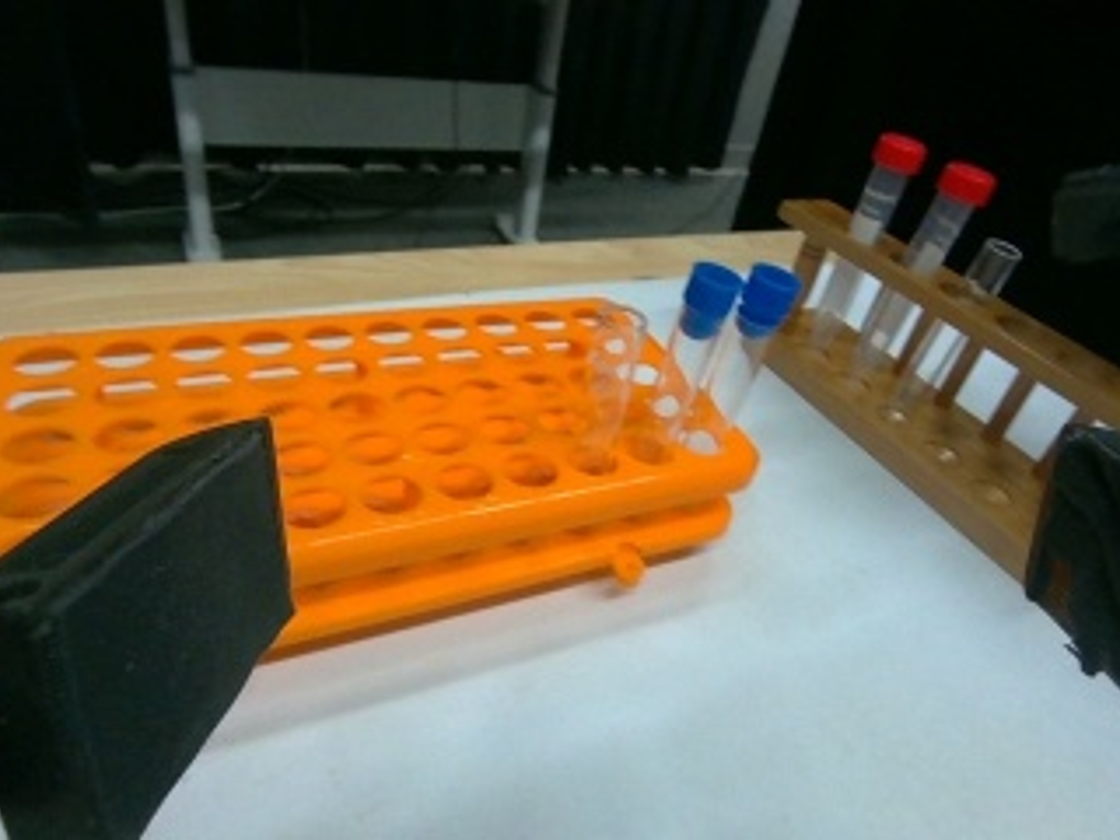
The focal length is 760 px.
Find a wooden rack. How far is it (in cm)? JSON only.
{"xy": [943, 446], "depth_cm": 36.8}
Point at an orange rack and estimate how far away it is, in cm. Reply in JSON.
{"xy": [453, 505], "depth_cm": 22.6}
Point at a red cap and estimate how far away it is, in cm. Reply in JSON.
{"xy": [967, 183], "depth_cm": 32.6}
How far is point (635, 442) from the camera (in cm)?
26.3
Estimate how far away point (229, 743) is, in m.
0.206
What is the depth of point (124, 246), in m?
1.632
